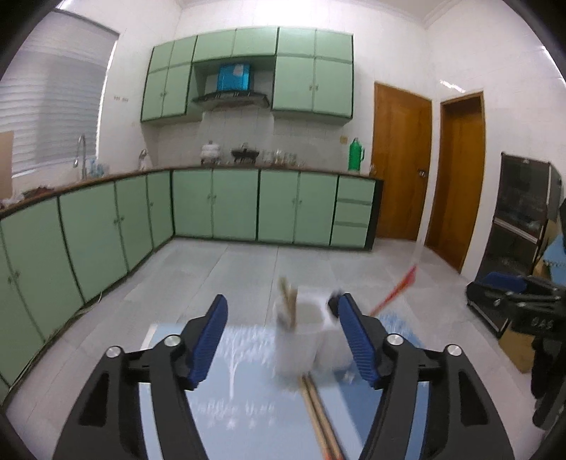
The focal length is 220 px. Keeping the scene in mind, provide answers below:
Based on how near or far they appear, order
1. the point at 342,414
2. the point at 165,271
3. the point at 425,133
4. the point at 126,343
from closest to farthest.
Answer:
the point at 342,414, the point at 126,343, the point at 165,271, the point at 425,133

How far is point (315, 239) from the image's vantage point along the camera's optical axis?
2125mm

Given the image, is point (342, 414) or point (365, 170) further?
point (365, 170)

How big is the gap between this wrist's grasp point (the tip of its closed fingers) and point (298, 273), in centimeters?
157.1

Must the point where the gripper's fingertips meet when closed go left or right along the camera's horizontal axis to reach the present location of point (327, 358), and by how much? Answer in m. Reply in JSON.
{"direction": "right", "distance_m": 0.074}

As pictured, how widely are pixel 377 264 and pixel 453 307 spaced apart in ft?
2.745

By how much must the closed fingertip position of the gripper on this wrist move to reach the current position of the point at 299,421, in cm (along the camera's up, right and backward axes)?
(-22.6, 2.3, -10.1)

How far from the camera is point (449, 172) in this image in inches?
82.81

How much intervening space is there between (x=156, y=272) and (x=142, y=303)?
16.30 inches

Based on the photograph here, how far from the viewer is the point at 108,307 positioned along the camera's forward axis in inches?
39.59

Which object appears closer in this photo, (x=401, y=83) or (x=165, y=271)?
(x=165, y=271)

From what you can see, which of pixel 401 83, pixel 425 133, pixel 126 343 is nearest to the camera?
pixel 126 343

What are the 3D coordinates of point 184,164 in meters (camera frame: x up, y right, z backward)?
(0.962, -1.243, -2.406)

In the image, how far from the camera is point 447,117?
1856 millimetres

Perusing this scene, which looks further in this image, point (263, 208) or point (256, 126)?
point (256, 126)

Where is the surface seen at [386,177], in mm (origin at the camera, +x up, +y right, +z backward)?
(780, 1276, -2372)

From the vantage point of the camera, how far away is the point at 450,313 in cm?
116.6

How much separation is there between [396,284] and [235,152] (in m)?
1.936

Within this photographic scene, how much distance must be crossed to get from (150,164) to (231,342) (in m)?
2.612

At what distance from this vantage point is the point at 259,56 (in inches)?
62.30

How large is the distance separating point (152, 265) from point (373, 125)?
2742 millimetres

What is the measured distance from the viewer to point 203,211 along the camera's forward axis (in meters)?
2.067

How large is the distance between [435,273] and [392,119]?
1.846 m

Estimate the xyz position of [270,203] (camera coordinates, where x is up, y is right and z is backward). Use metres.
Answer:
(0.343, -0.115, -2.018)

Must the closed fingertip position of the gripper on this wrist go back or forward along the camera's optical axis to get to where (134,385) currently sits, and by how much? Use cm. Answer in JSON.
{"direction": "back", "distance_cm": 7.2}

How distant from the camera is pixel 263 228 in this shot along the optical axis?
210.7cm

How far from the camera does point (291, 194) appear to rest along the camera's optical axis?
1.974 meters
